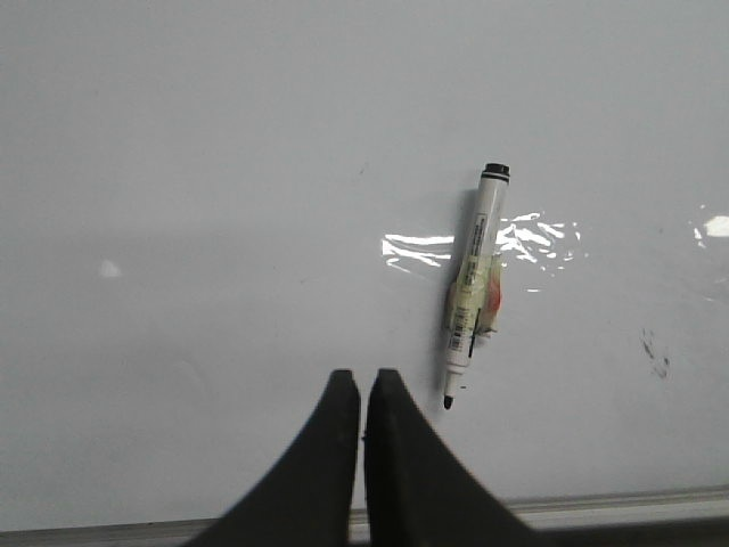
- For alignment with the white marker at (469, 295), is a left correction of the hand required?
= no
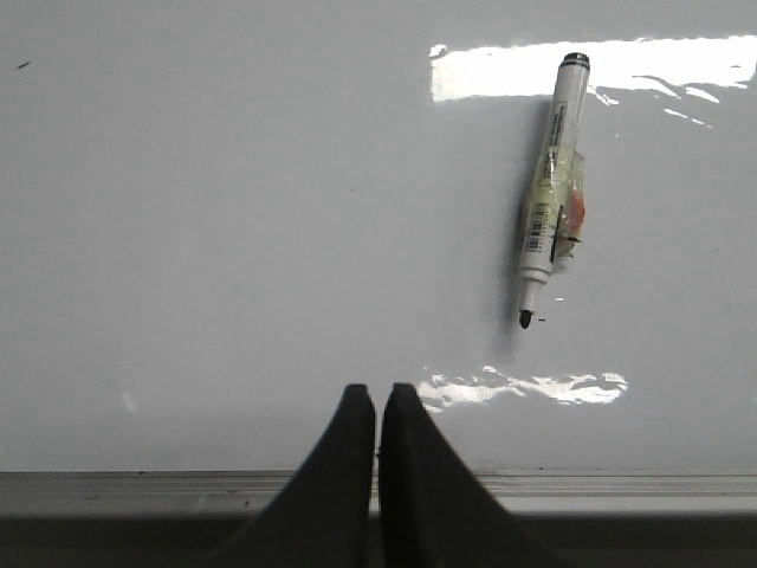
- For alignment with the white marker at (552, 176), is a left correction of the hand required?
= no
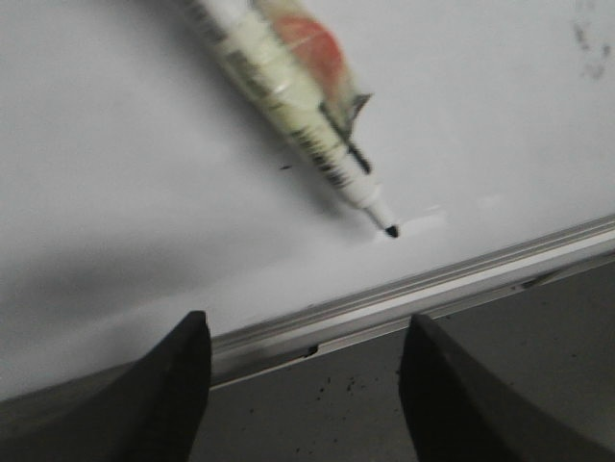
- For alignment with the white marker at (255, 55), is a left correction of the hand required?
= yes
